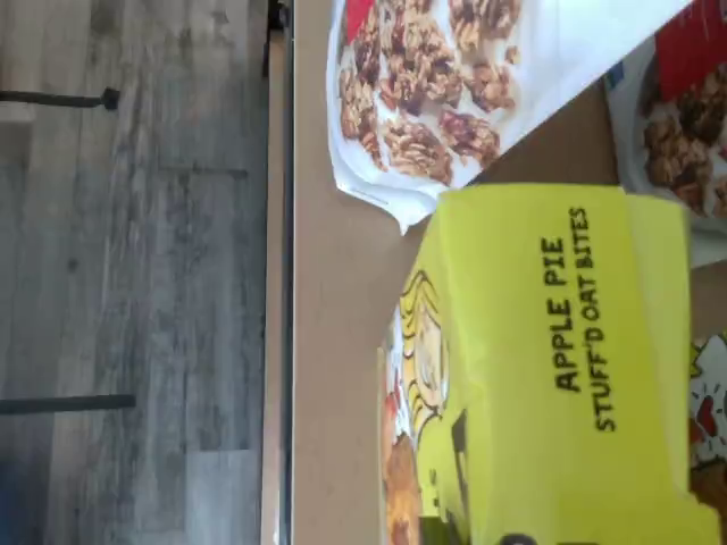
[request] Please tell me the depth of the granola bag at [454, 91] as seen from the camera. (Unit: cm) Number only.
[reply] 20.5
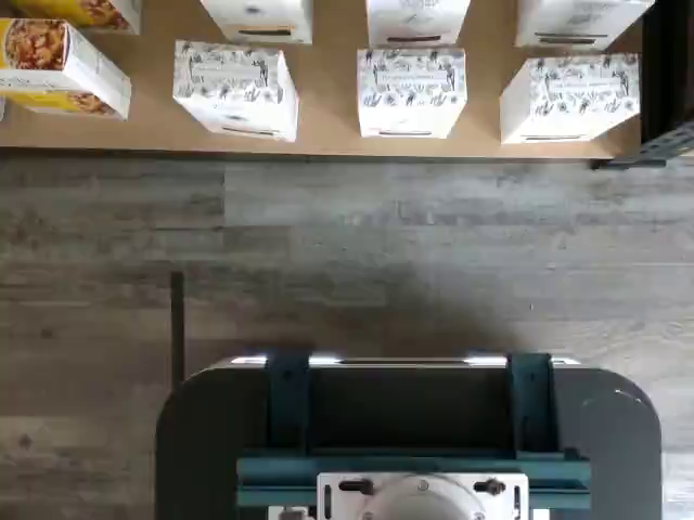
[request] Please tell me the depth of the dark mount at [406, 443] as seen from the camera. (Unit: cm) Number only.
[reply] 65.2
